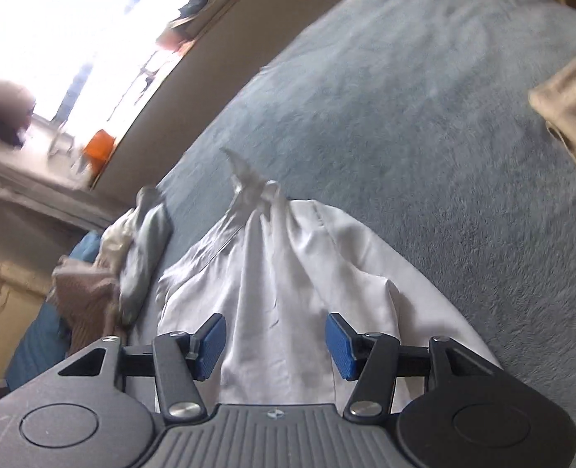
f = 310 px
[INFO] the shirt at 287,276 / the spot at pixel 216,140 distance (cm): 52
[INFO] sensor-to-shirt at 287,276 distance (cm): 31
[INFO] distant one of the spot at pixel 216,140, the spot at pixel 215,232: spot at pixel 216,140
[INFO] estimated depth of the spot at pixel 403,101 (cm): 35
[INFO] depth of the spot at pixel 404,126 (cm): 33
[INFO] the spot at pixel 352,37 distance from lens (cm): 49
[INFO] estimated depth of the spot at pixel 373,398 (cm): 6
[INFO] depth at the spot at pixel 50,195 (cm): 137
